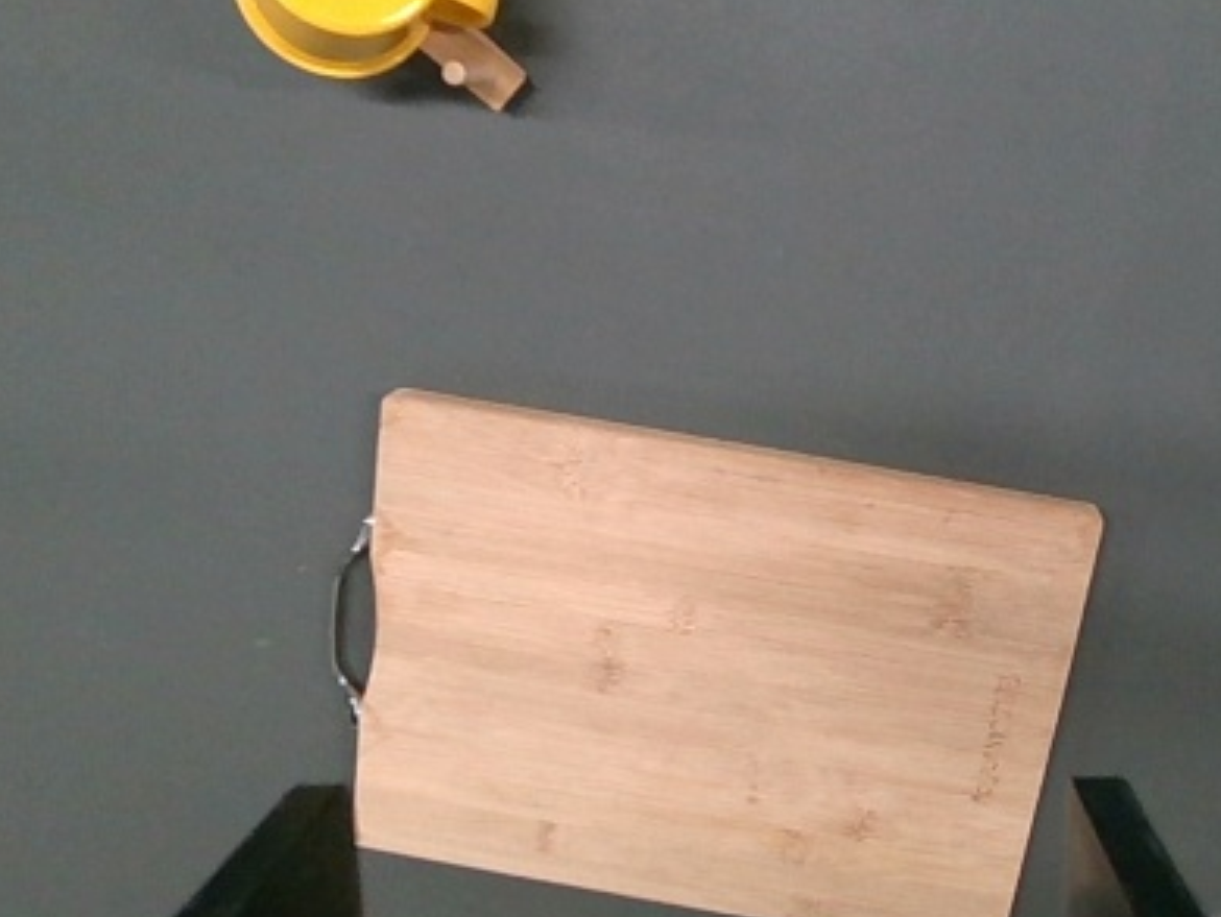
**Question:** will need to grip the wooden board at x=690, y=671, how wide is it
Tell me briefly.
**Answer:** In reality, the wooden board at x=690, y=671 is 12.8 inches wide.

